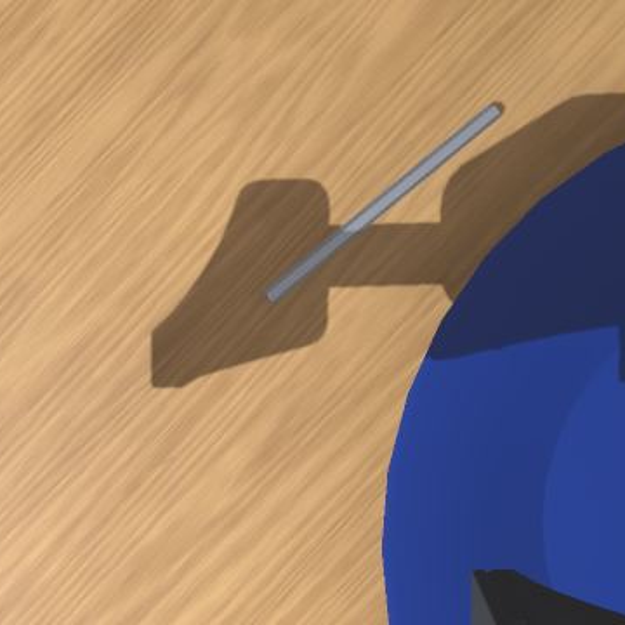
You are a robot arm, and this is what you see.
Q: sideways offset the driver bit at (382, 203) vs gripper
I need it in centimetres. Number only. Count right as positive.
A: 5.8
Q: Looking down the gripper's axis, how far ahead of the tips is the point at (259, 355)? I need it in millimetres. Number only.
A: 88
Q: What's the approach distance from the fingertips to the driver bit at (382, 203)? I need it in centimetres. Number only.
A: 8.6
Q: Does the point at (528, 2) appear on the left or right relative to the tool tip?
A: right
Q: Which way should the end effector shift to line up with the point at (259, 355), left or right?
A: right
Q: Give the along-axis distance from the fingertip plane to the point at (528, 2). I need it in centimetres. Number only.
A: 9.3
